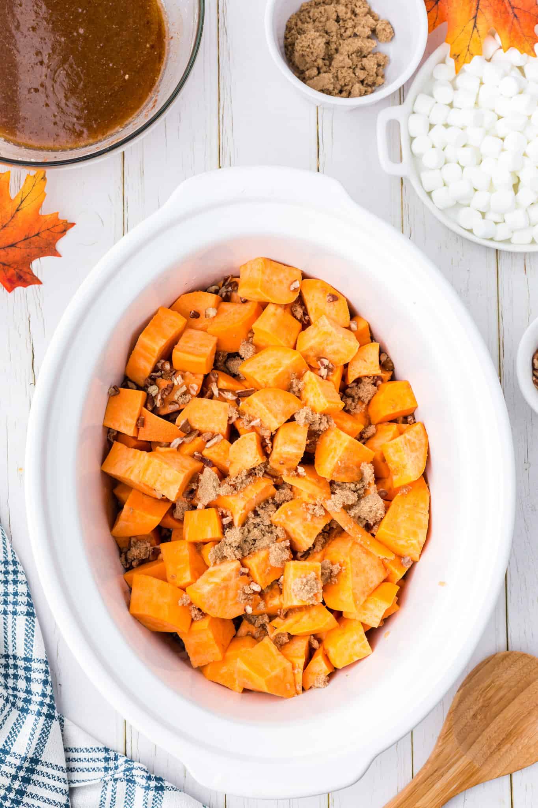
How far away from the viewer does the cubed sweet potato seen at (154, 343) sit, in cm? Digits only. 57.9
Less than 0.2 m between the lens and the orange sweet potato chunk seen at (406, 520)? nope
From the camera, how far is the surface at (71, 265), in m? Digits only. 0.663
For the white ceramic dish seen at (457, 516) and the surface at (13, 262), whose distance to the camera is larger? surface at (13, 262)
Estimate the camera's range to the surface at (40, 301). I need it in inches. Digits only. 26.4
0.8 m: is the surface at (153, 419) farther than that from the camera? nope
